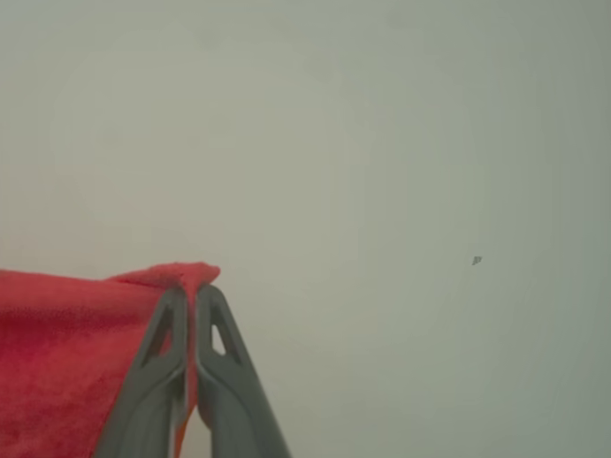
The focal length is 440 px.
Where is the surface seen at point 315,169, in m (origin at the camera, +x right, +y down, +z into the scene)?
(0.005, -0.036, 0.276)

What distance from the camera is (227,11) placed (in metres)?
0.299

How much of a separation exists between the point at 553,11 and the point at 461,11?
81mm

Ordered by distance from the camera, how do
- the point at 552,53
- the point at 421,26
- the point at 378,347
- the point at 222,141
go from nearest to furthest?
the point at 222,141 → the point at 378,347 → the point at 421,26 → the point at 552,53

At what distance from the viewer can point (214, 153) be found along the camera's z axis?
0.256 meters

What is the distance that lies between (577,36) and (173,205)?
1.206ft

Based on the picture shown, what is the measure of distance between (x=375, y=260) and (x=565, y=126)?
228 mm

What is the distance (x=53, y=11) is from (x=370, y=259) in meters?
0.239

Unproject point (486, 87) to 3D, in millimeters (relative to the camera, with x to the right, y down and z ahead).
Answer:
(137, -108, 387)

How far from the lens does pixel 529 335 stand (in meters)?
0.325

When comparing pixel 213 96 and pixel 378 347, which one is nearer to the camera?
pixel 213 96

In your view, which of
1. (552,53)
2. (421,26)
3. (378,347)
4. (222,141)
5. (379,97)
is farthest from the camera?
(552,53)

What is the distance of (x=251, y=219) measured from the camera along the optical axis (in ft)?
0.858

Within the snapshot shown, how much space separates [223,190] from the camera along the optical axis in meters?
0.257

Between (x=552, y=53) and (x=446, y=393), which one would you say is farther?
(x=552, y=53)

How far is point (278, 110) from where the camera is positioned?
0.275 m

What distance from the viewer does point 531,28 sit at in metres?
0.406

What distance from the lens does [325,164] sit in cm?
27.9

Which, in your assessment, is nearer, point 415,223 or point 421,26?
point 415,223

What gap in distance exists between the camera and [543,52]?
40.9 cm

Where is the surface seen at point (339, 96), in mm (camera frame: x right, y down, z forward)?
(20, -84, 300)

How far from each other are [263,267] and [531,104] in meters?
0.271

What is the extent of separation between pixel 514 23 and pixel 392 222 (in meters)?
0.221
